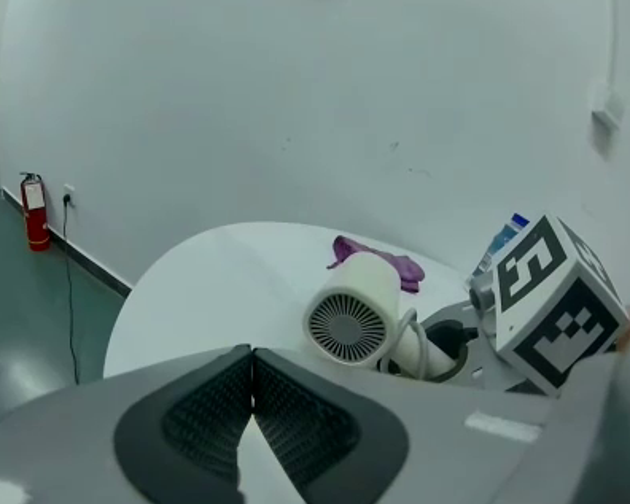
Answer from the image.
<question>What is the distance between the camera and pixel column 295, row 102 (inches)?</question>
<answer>It's about 21.0 inches away.</answer>
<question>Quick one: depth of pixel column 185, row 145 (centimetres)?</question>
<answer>It's roughly 61.1 centimetres from the lens.</answer>
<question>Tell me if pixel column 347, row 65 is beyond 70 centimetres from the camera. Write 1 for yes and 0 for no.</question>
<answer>0</answer>
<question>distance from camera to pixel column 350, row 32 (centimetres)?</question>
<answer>Estimated at 44.6 centimetres.</answer>
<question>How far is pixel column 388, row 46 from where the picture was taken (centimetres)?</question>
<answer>It's roughly 45.3 centimetres from the lens.</answer>
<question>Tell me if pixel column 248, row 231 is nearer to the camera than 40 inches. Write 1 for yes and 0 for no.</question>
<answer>1</answer>
